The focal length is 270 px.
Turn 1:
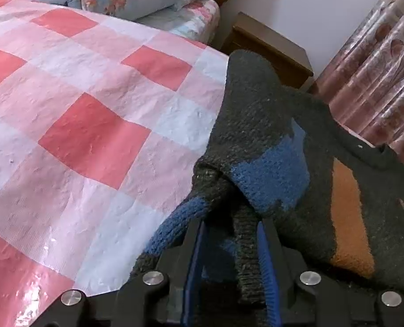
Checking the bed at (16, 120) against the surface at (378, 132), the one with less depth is the bed at (16, 120).
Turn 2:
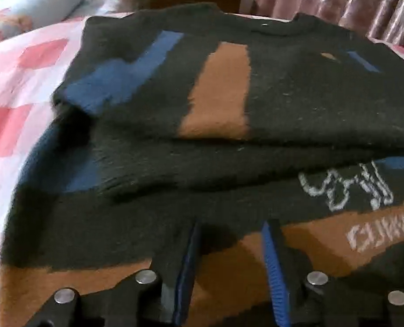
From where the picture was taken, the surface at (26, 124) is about 16 centimeters away.
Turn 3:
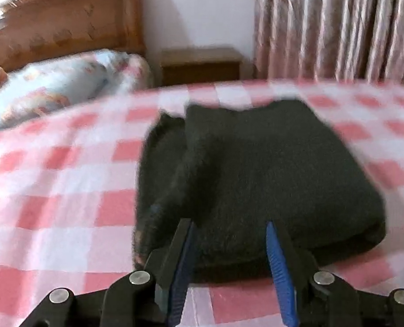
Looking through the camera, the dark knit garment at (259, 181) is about 20 centimeters away.
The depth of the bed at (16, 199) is 30 centimeters.
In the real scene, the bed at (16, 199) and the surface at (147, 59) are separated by 163 centimeters, point to point.
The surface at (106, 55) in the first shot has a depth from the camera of 21 centimeters.
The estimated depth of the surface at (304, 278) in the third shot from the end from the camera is 8 centimeters.
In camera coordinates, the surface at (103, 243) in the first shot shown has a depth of 12 centimeters.
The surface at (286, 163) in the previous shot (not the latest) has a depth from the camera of 15 centimeters.
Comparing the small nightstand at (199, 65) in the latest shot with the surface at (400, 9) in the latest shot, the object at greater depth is the small nightstand at (199, 65) in the latest shot.
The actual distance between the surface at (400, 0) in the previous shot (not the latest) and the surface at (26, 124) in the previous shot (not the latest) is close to 73 centimeters.
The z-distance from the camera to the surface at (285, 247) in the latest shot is 9 centimeters.
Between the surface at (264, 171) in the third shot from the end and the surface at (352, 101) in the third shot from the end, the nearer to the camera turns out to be the surface at (264, 171) in the third shot from the end.
